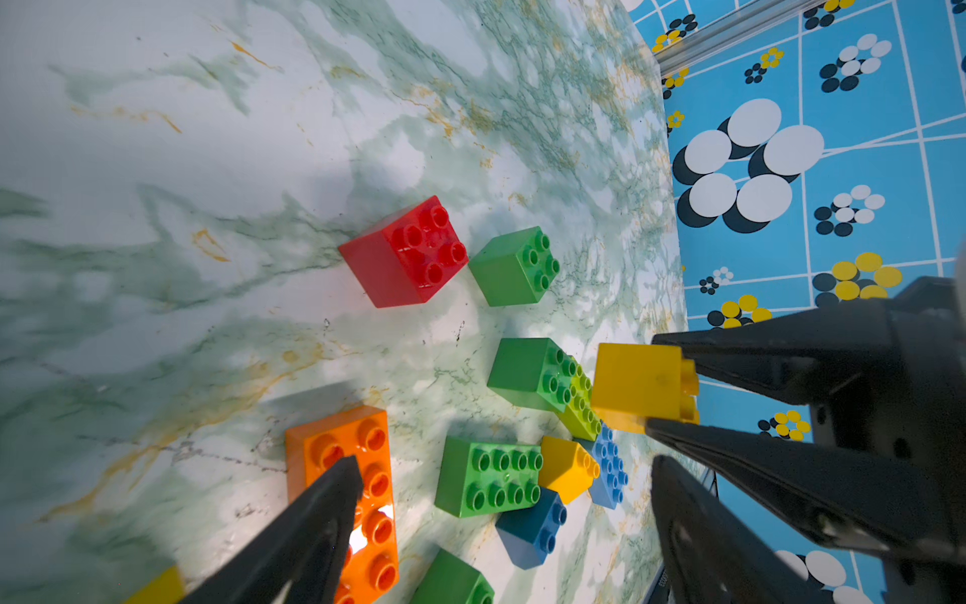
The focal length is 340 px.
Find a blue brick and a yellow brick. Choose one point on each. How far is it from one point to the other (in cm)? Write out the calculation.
Blue brick: at (528, 527), depth ≈ 19.6 cm
Yellow brick: at (568, 472), depth ≈ 22.5 cm
Gap in the image plane ≈ 3.3 cm
Depth gap = 22.5 - 19.6 = 2.9 cm
Straight-line distance = √(gap in the image plane² + depth gap²) = √(3.3² + 2.9²) = 4.4 cm
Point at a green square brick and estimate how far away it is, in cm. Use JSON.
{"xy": [454, 584], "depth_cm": 15.7}
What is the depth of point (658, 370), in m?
0.153
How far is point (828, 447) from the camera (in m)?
0.111
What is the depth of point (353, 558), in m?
0.123
